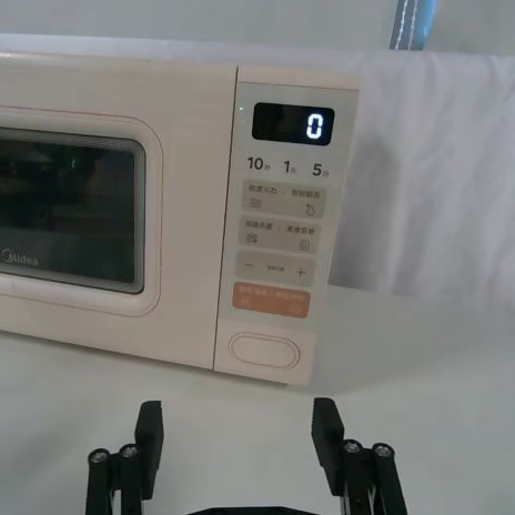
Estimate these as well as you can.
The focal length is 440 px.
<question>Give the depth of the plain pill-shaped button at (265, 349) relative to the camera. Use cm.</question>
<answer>Approximately 35.6 cm.</answer>
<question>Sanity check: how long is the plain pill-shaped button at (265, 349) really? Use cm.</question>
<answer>5.6 cm.</answer>
